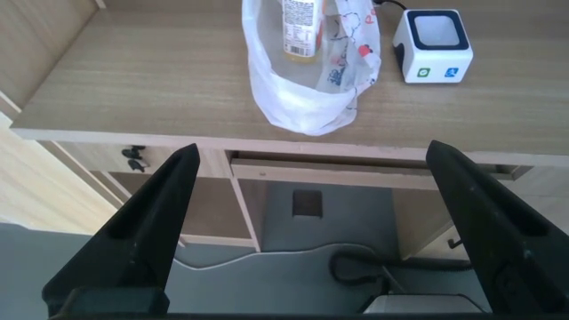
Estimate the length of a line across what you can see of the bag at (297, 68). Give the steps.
Actual size ≈ 18.3 cm
Opposite edges: (249, 68), (379, 68)
Size in the image = 379 − 249 = 130 px
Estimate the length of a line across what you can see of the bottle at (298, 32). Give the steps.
Actual size ≈ 6.0 cm
Opposite edges: (284, 32), (322, 32)
Size in the image = 322 − 284 = 38 px
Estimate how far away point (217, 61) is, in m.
0.512
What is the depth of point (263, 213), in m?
1.049
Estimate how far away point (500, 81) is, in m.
0.477
